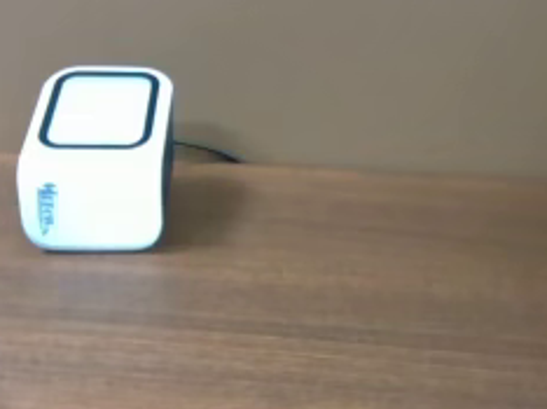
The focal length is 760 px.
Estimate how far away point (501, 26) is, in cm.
57.7
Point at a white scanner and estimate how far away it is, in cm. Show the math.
Pixel: (94, 153)
Edges: (20, 155), (169, 161)
Apparent size = √((169 − 20)² + (161 − 155)²) = 149 px
Actual size ≈ 9.3 cm
Depth = focal length × actual size ÷ apparent size = 760 × 9.3 ÷ 149 = 47.4 cm
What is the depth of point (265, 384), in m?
0.39
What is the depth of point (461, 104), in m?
0.61
